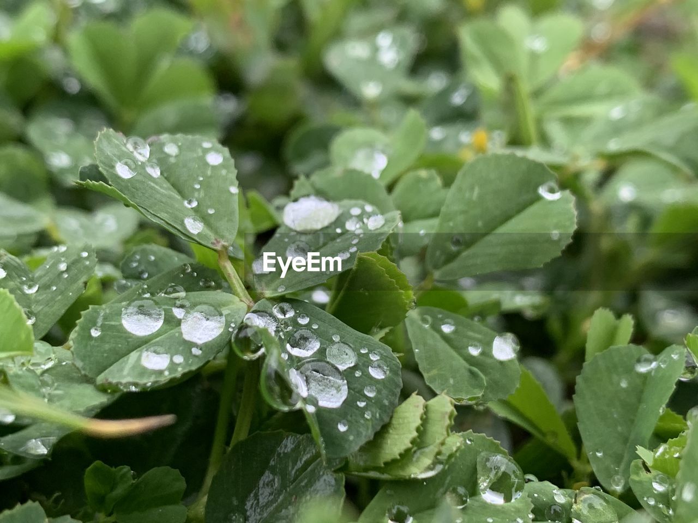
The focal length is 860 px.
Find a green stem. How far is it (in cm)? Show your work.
Pixel: (221, 421)
Endpoints: (200, 498), (231, 347)
Apparent span = √((231 − 200)² + (498 − 347)²) = 154 px
Physical span ≈ 1.2 cm
Depth = focal length × physical span / apparent span = 860 × 1.2 / 154 = 6.7 cm
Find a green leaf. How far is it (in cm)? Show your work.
Pixel: (154, 336)
Endpoints: (74, 357), (245, 309)
Apparent span = √((245 − 74)² + (357 − 309)²) = 178 px
Physical span ≈ 1.3 cm
Depth = focal length × physical span / apparent span = 860 × 1.3 / 178 = 6.3 cm
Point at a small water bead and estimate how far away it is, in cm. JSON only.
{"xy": [310, 214], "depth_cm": 7.3}
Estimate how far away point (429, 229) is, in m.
0.076
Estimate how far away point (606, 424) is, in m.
0.068
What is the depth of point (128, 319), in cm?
6.2
